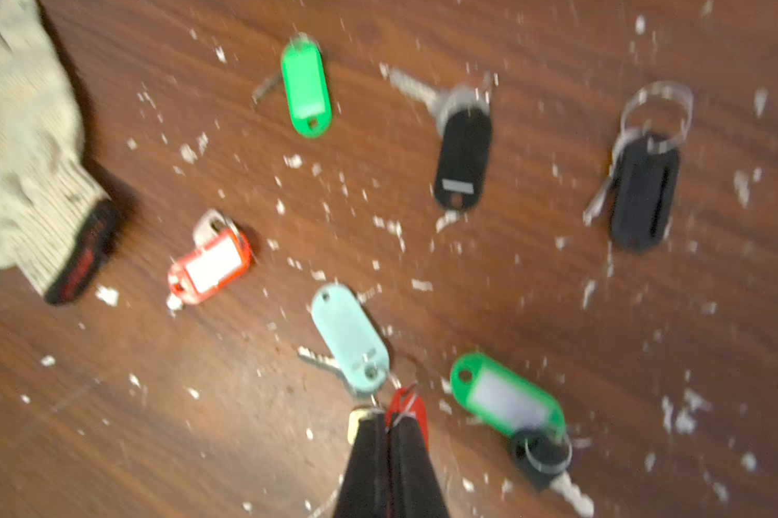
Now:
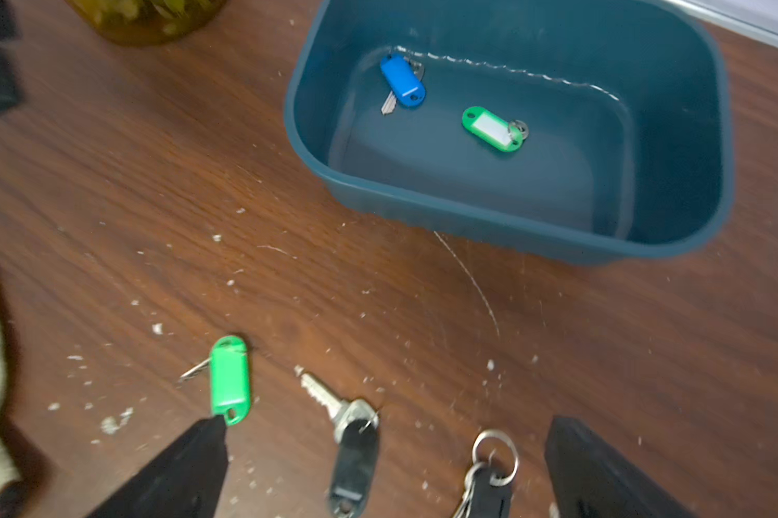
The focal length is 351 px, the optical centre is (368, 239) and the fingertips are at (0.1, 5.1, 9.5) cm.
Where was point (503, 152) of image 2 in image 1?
out of view
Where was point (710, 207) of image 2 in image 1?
out of view
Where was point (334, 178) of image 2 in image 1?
out of view
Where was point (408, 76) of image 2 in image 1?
out of view
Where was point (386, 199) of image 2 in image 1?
out of view
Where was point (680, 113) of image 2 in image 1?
out of view
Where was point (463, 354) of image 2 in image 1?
[599, 19]
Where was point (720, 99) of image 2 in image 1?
out of view
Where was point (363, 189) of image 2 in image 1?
out of view
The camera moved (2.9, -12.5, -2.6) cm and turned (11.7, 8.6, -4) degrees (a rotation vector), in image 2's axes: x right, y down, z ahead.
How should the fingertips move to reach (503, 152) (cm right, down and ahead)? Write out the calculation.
Same point in image 1: out of view, so can't triangulate
Depth by eye ≈ 27.4 cm
Right of the camera ≈ 10.5 cm
Down from the camera ≈ -6.3 cm
From the fingertips = (right, down, depth) - fingertips = (10.5, -6.3, 27.4) - (0.1, 5.1, 9.5) = (10.4, -11.4, 17.9) cm
Between the fingers? no
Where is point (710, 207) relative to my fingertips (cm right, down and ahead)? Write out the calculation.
Same point in image 1: out of view, so can't triangulate
Depth by eye ≈ 18.3 cm
Right of the camera = (x - centre x) × depth / focal length = (710 - 368) × 18.3 / 351 = 17.8 cm
Down from the camera = (y - centre y) × depth / focal length = (207 - 239) × 18.3 / 351 = -1.7 cm
From the fingertips = (right, down, depth) - fingertips = (17.8, -1.7, 18.3) - (0.1, 5.1, 9.5) = (17.7, -6.8, 8.8) cm
Between the fingers? no
